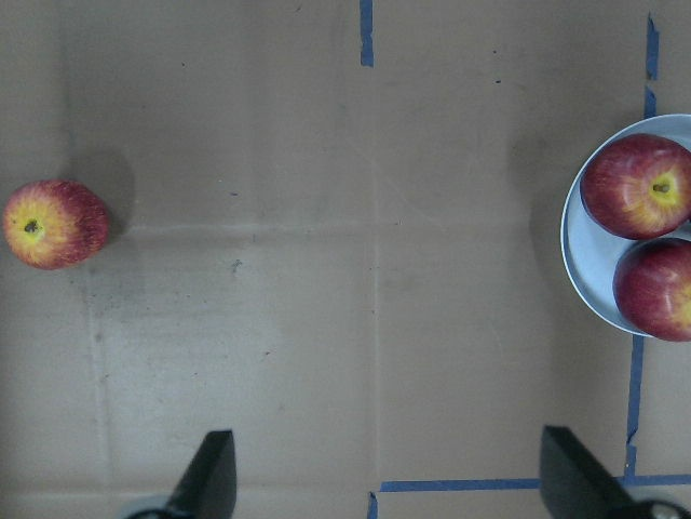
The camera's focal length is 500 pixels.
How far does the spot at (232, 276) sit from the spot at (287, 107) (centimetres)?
Approximately 15.0 centimeters.

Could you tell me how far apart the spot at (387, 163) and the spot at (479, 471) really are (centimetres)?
Approximately 28.9 centimeters.

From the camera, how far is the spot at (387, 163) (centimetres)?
Approximately 41.9 centimeters.

